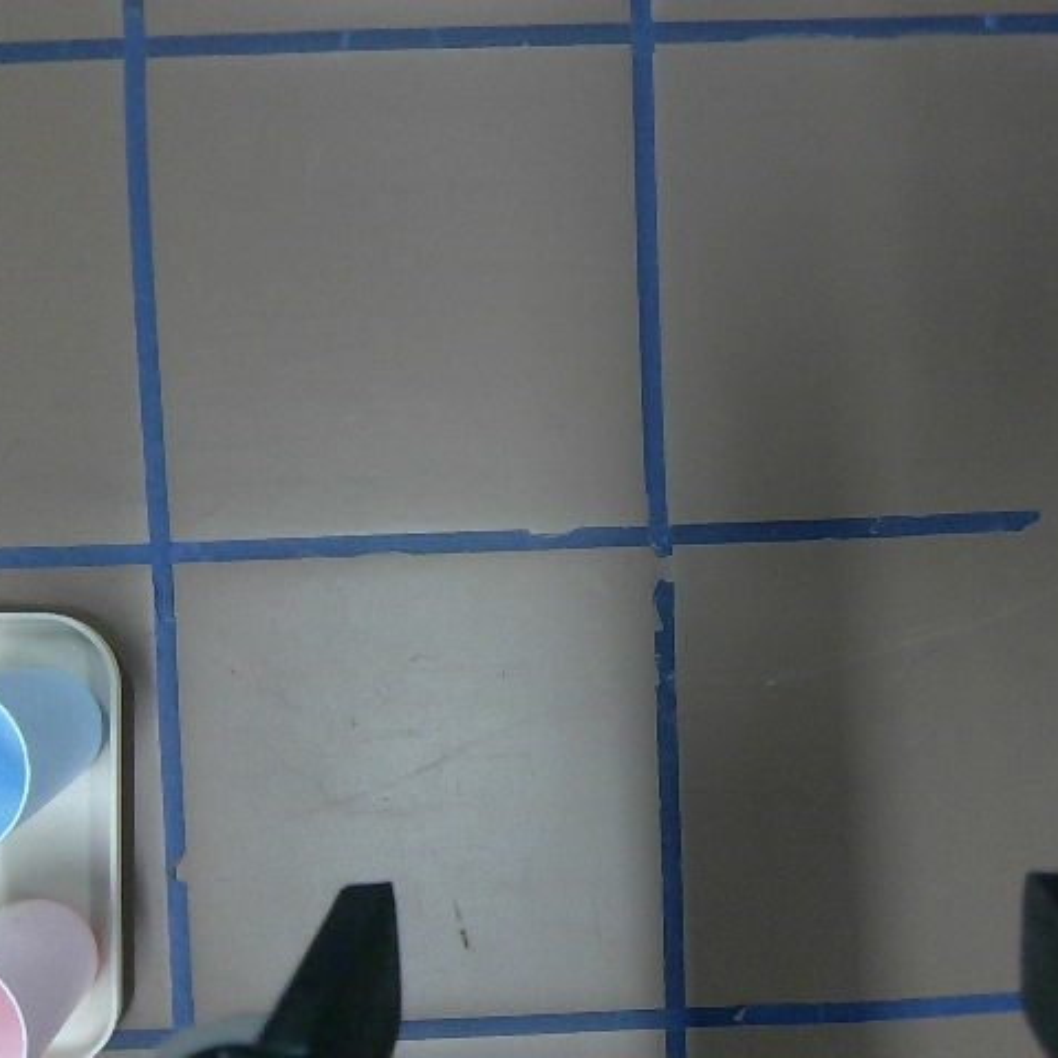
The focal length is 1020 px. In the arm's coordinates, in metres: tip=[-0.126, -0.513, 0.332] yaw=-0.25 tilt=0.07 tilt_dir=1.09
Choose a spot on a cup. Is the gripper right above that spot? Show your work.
Cup: pixel (38, 748)
Where the gripper would land: (640, 626)
Error right in the image ≈ -0.259 m
Error up in the image ≈ -0.041 m
Image right, in the arm's axes = (cos(yaw), sin(yaw)) = (cos(-0.25), sin(-0.25)) = (0.969, -0.247)
Image up, in the arm's axes = (-sin(yaw), cos(yaw)) = (0.247, 0.969)
Move = error right × image right + error up × image up = -0.259 × (0.969, -0.247) + (-0.041) × (0.247, 0.969) = (-0.261, 0.024) m
Target = tip + move = (-0.126, -0.513) + (-0.261, 0.024) = (-0.387, -0.489) m
Length of the move = √((-0.261)² + 0.024²) = 0.262 m
Lined up (within 0.02 m)? 0.262 ≥ 0.02, so no
